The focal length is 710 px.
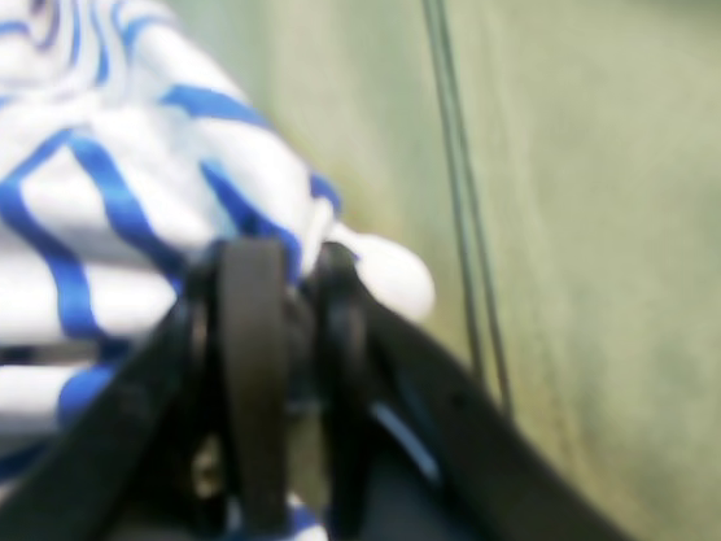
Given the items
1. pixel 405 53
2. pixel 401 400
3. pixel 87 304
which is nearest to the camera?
pixel 401 400

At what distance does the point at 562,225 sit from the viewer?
0.581 ft

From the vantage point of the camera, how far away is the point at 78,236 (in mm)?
134

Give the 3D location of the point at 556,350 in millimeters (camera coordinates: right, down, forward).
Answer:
(43, 18, 163)

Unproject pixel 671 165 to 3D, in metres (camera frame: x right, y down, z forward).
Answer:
(0.074, -0.025, 0.183)

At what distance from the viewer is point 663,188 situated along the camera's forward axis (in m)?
0.18

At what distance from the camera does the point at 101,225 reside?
13.3 cm

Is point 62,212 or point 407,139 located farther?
point 407,139

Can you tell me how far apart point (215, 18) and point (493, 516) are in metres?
0.19

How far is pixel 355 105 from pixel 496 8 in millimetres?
48

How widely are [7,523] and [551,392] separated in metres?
0.12

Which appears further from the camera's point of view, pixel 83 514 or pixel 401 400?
pixel 401 400

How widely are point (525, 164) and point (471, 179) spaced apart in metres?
0.01

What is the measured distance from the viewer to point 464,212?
18.0 centimetres

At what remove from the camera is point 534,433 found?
0.15 m

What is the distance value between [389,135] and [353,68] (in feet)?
0.08

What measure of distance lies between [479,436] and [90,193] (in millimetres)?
93

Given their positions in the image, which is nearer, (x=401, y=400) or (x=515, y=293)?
(x=401, y=400)

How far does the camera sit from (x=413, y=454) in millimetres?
78

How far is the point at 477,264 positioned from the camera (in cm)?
17.3

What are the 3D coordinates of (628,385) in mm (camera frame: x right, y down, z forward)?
(58, 25, 158)

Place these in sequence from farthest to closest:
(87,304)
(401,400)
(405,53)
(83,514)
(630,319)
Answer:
(405,53), (630,319), (87,304), (401,400), (83,514)

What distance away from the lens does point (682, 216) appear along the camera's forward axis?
0.18 metres
